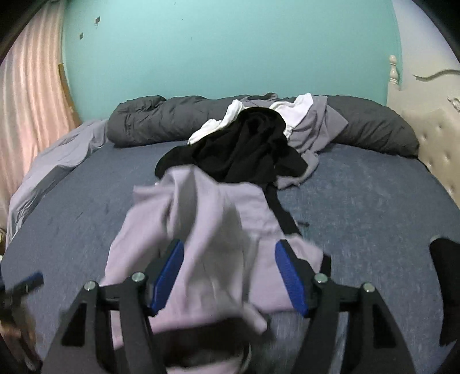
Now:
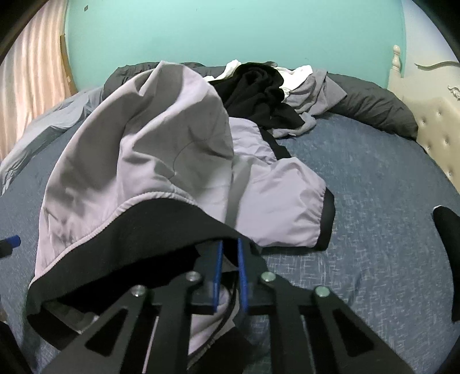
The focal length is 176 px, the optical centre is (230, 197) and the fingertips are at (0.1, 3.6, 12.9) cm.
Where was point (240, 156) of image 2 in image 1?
[249, 236]
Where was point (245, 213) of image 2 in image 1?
[256, 284]
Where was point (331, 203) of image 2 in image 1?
[327, 267]
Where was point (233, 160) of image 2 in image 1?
[244, 245]
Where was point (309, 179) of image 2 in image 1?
[307, 254]
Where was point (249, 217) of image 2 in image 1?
[259, 288]
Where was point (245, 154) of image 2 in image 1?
[253, 231]
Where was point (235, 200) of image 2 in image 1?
[246, 276]
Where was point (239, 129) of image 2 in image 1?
[245, 200]
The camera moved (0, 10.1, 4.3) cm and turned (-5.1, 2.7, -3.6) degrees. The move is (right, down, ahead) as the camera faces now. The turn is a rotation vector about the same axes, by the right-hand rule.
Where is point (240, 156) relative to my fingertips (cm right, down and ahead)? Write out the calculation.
In image 1: (249, 236)
Lens distortion: small
Corrected for the turn = (249, 236) rotated by (5.1, -2.7, 3.6) degrees = (238, 221)
Shift in y = 221 - 156 = 65 px
Pixels from centre = 221 - 197 = 24 px
Depth = (focal length · move down - pixels from centre · move ahead) / shift = (176 · 10.1 - 24 · 4.3) / 65 = (1777.6 - 103.2) / 65 = 1674.4 / 65 = 25.8 cm
Right of the camera = (x - centre x) · depth / focal length = (240 - 230) · 25.8 / 176 = 1.5 cm
Down from the camera = (y - centre y) · depth / focal length = (156 - 197) · 25.8 / 176 = -6.0 cm
From the fingertips = (right, down, depth) - fingertips = (1.5, -6.0, 25.8) - (0.1, 3.6, 12.9) = (1.4, -9.6, 12.9) cm
Would closing now pinch that exact spot? no
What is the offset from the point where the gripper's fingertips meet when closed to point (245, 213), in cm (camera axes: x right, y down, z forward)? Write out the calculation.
In image 1: (256, 284)
Lens distortion: too large to triangulate
Estimated depth ≈ 22.1 cm
Right of the camera = (x - centre x) · depth / focal length = (245 - 230) · 22.1 / 176 = 1.9 cm
Down from the camera = (y - centre y) · depth / focal length = (213 - 197) · 22.1 / 176 = 2.0 cm
From the fingertips = (right, down, depth) - fingertips = (1.9, 2.0, 22.1) - (0.1, 3.6, 12.9) = (1.8, -1.6, 9.2) cm
Would closing now pinch that exact spot? no
